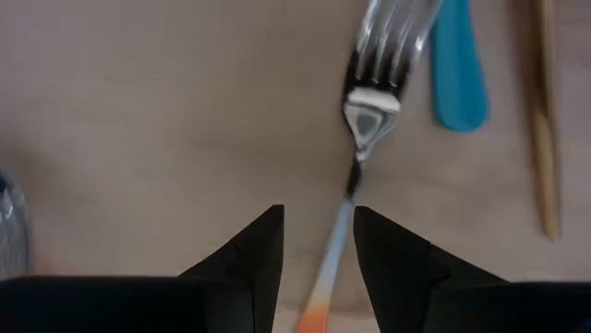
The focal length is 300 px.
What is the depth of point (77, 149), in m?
0.118
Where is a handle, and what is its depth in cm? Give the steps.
Position in the image: (458, 77)
Endpoints: (433, 67), (480, 64)
Apparent size = sqrt((480 - 433)^2 + (67 - 64)^2) = 47 px
Actual size ≈ 1.6 cm
Depth = focal length * actual size / apparent size = 300 * 1.6 / 47 = 10.2 cm
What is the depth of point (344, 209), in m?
0.123
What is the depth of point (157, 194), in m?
0.123
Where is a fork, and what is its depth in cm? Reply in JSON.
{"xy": [397, 22], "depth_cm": 10.0}
